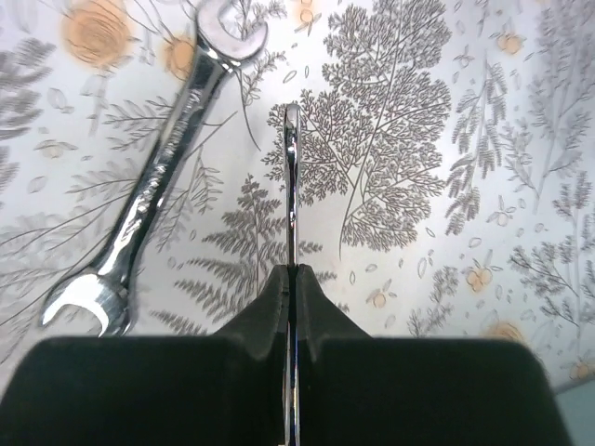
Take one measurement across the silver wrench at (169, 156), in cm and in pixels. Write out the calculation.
Physical size ~ 14.9 cm
Edges: (88, 310), (233, 36)
Size in the image = sqrt((233 - 88)**2 + (310 - 36)**2) = 310 px
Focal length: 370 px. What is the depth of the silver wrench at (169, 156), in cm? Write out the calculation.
Depth = focal length * physical size / size in the image = 370 * 14.9 / 310 = 17.8 cm
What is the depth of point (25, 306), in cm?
16.3
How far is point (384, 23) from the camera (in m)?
0.200
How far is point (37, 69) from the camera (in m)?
0.160
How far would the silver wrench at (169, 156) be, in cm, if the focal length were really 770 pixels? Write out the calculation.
Depth = focal length * physical size / size in the image = 770 * 14.9 / 310 = 37.0 cm
